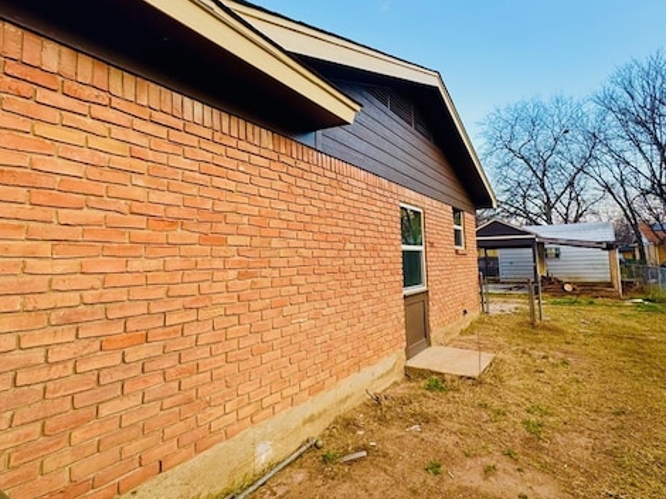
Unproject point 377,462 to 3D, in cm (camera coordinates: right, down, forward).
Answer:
(40, 191, 354)

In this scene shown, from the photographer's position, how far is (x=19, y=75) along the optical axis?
1898mm

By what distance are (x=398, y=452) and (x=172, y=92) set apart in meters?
3.71

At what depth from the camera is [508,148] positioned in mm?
32624

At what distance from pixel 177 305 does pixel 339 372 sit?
231 cm

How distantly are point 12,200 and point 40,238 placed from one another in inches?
8.9

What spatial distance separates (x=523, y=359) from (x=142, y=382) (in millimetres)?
6334

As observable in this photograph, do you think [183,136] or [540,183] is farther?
[540,183]

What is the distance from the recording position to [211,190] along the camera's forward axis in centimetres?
291

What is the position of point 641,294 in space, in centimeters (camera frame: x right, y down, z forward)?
(1423, 198, 1740)

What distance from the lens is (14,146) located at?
188 cm

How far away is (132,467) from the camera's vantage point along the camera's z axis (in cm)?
239

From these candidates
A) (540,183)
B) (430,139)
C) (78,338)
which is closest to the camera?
(78,338)

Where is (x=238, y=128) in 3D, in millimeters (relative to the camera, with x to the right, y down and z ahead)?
(-823, -1068, 3191)

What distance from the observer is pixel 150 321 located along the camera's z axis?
2.48 meters

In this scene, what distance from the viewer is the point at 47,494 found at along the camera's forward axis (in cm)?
201

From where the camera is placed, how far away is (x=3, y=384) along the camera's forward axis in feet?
6.08

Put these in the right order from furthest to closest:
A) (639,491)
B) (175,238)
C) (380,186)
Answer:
(380,186) > (639,491) > (175,238)

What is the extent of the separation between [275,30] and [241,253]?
7.09 feet

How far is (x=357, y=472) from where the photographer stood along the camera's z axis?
3.39m

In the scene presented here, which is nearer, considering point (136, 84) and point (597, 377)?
point (136, 84)

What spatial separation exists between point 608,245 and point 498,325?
36.5 ft

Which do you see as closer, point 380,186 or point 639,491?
point 639,491
